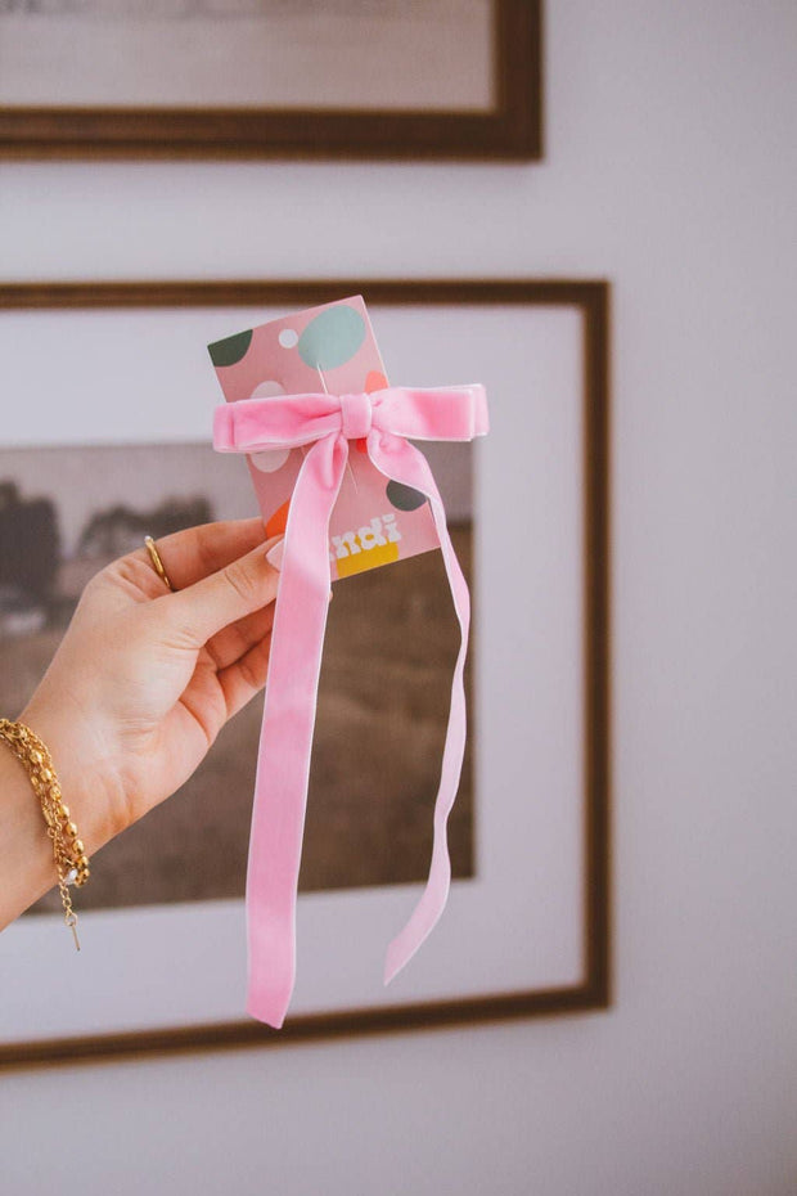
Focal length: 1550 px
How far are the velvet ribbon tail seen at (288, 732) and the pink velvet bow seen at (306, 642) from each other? 0.031 m
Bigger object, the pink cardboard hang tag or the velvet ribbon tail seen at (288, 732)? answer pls the velvet ribbon tail
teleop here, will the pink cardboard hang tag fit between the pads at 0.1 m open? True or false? true
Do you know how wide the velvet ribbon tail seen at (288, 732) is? 0.016 m
